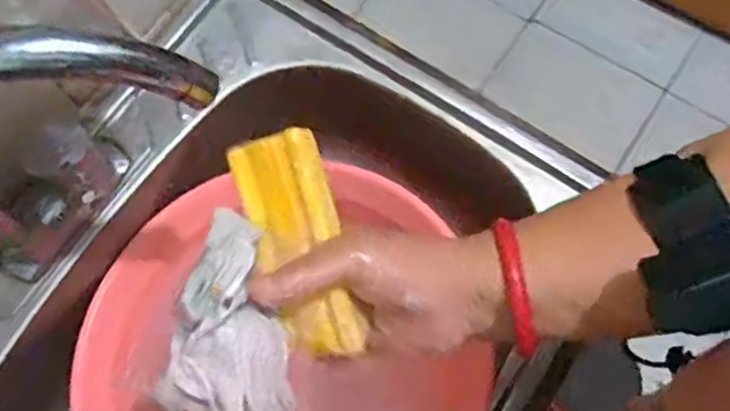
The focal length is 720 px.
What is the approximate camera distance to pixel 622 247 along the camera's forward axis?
13.34 inches

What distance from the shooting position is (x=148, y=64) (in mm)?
344

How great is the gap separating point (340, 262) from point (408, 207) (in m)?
0.239

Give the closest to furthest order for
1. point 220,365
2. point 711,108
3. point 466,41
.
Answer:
point 220,365 < point 711,108 < point 466,41

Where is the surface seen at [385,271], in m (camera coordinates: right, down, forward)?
(0.010, 0.033, 0.363)

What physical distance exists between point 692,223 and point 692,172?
2.8 cm

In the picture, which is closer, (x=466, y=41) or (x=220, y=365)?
(x=220, y=365)

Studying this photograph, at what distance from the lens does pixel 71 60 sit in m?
0.327

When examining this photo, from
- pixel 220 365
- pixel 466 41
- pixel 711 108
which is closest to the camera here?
pixel 220 365

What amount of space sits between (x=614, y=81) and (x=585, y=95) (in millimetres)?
65

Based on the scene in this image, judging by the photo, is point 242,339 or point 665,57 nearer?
point 242,339

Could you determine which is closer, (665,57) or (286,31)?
(286,31)

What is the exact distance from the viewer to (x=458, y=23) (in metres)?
1.457

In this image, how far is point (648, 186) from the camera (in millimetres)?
348

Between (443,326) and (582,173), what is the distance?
0.850 feet

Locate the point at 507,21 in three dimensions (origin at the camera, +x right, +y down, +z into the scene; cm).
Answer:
(28.2, -36.5, 142.4)

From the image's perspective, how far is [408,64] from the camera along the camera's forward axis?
1.964 feet

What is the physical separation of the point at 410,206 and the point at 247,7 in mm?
222

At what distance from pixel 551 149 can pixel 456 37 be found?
3.127ft

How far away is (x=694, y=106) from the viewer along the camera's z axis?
1.352m

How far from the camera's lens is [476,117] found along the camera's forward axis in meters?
0.585

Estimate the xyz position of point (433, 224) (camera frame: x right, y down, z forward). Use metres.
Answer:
(0.055, 0.016, 0.586)

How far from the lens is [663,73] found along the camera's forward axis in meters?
1.366
